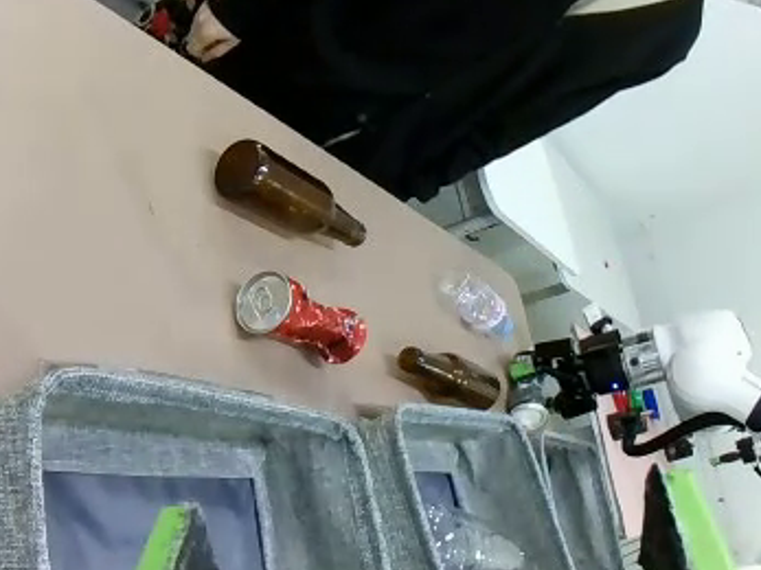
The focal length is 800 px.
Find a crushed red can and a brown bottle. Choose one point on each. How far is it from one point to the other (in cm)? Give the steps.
Crushed red can: at (275, 308), depth ≈ 60.8 cm
Brown bottle: at (255, 176), depth ≈ 64.1 cm
Offset in the image plane ≈ 11.0 cm
Depth offset = 64.1 - 60.8 = 3.3 cm
Total distance = √(offset in the image plane² + depth offset²) = √(11.0² + 3.3²) = 11.5 cm
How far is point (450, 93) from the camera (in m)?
0.980
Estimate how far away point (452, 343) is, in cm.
100.9
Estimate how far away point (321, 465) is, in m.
0.568
